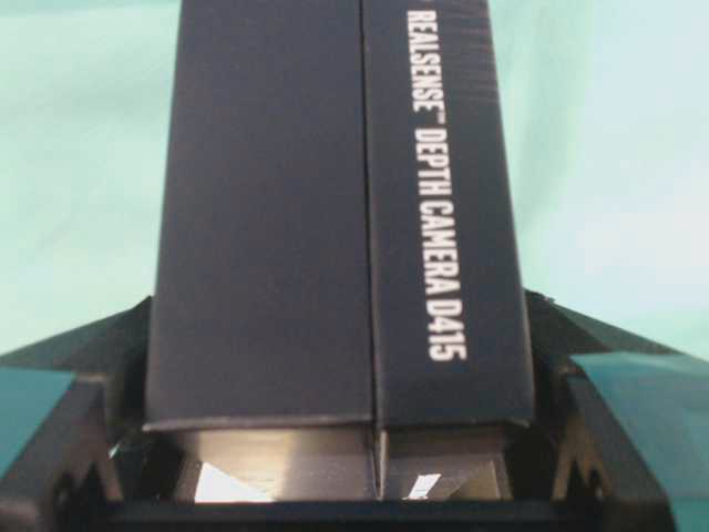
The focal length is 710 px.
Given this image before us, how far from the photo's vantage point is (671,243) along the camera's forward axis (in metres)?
0.341

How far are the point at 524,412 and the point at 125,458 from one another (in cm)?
7.7

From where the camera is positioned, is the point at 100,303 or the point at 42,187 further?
the point at 100,303

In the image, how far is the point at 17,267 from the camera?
0.292 metres

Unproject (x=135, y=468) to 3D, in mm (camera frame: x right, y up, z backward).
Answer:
(-38, -38, -129)

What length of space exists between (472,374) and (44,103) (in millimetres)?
218

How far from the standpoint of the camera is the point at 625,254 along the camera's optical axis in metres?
0.340

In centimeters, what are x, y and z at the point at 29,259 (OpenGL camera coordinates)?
(-12.9, 0.0, -29.0)

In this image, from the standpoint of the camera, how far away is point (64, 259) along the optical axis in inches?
11.54

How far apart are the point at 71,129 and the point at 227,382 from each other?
202 mm

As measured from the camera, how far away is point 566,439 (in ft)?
0.320

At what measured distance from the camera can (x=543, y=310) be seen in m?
0.126

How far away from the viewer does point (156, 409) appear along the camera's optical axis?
90 millimetres

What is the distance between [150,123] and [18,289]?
96 mm

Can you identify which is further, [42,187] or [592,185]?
[592,185]

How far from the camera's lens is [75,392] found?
0.095 meters

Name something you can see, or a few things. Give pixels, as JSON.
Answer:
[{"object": "box", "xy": [338, 212]}]

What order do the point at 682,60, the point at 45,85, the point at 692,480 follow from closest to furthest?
the point at 692,480 → the point at 45,85 → the point at 682,60
